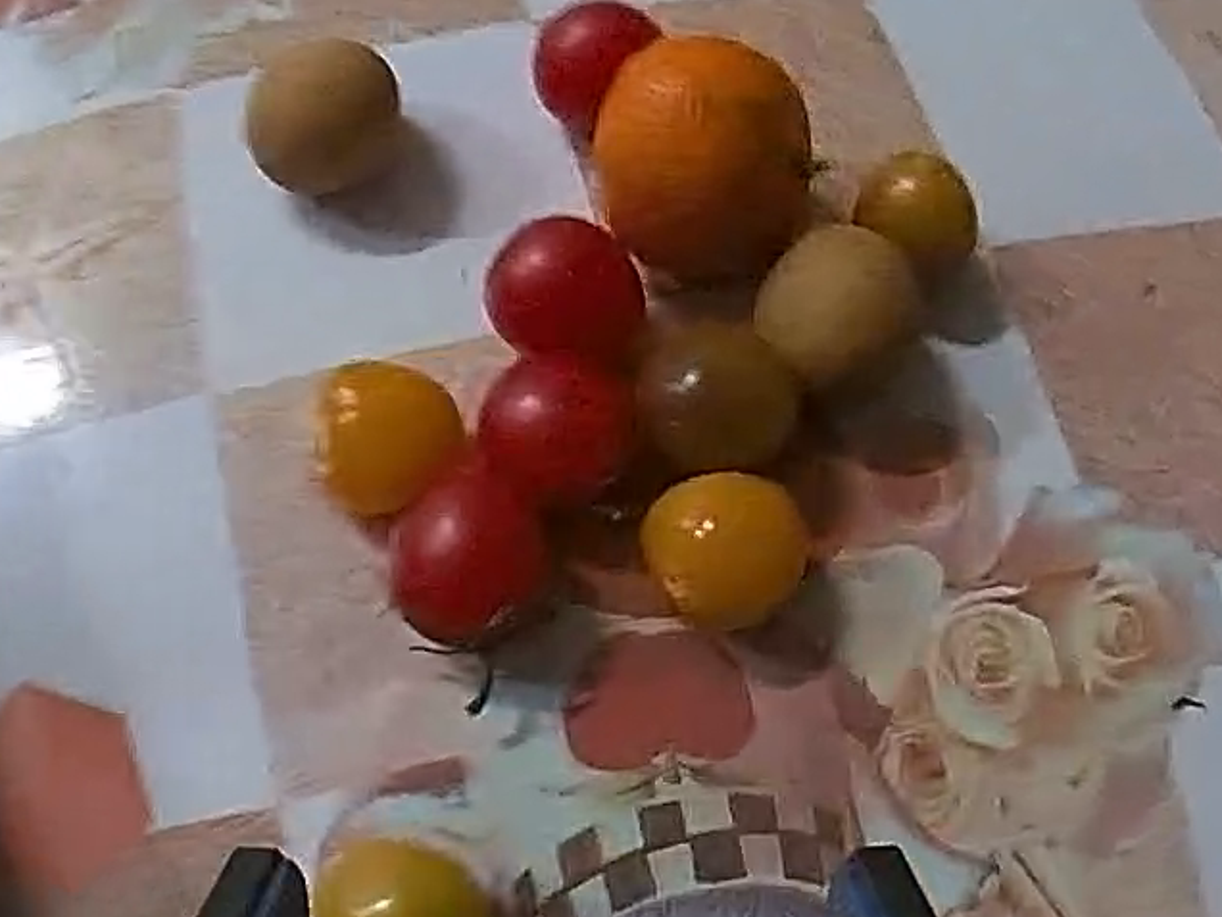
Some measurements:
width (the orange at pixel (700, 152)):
3 centimeters
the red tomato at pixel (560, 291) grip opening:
2 centimeters
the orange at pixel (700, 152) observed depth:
16 centimeters
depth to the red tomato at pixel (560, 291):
17 centimeters
